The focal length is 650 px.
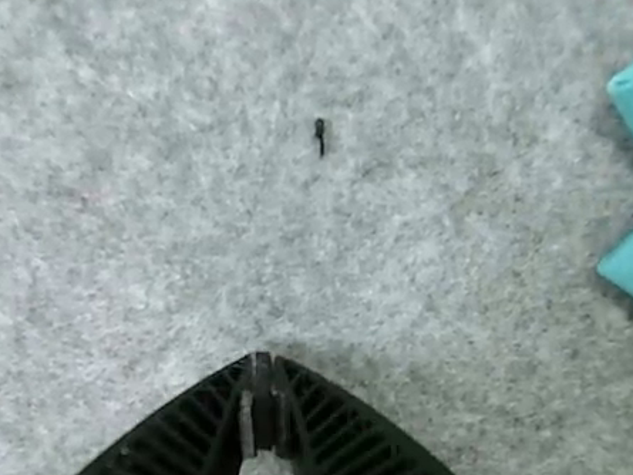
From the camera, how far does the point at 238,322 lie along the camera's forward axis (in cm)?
14.9

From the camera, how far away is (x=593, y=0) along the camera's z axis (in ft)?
0.453

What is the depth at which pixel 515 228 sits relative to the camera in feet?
0.475

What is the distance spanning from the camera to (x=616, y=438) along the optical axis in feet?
0.494

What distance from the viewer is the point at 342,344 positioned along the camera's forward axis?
149 mm

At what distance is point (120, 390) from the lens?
0.153 metres

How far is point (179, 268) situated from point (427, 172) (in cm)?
6.0

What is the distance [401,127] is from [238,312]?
2.19 inches

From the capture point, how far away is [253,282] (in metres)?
0.148

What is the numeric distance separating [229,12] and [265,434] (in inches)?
3.47

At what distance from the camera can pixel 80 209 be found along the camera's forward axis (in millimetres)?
147

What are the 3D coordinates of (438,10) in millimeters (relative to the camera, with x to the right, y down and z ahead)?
(26, -47, 139)

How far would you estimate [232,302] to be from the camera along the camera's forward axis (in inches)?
5.85

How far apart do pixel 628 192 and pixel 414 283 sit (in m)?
0.049

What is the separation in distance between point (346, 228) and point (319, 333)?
2.5 cm

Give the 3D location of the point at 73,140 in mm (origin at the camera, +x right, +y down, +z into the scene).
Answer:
(-55, -22, 145)

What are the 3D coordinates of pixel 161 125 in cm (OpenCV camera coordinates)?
(-3.4, -2.5, 14.4)

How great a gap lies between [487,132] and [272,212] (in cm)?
5.0
